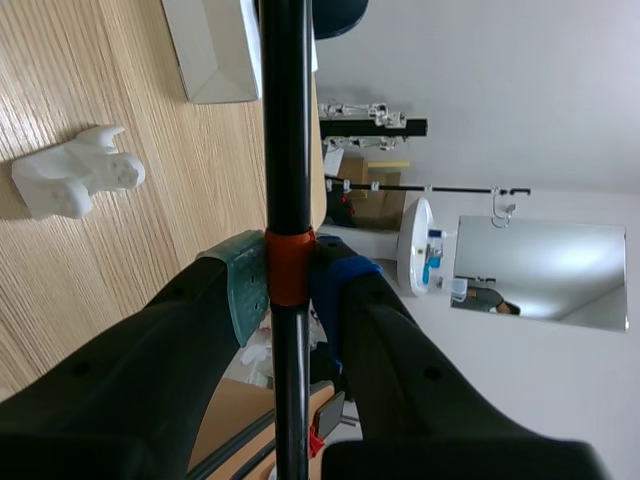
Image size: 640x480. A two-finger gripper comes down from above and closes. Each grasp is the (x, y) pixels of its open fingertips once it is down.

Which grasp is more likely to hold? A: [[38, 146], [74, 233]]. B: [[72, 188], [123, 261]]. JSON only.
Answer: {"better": "A", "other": "finger_hits_object"}

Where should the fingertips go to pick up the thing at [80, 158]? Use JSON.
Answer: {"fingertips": [[18, 201], [128, 150]]}

